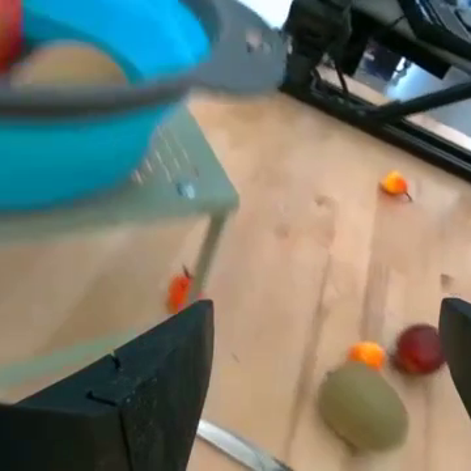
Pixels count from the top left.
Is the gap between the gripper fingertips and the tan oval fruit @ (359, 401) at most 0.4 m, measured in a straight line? Yes.
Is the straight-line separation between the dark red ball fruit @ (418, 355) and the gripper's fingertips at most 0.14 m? No.
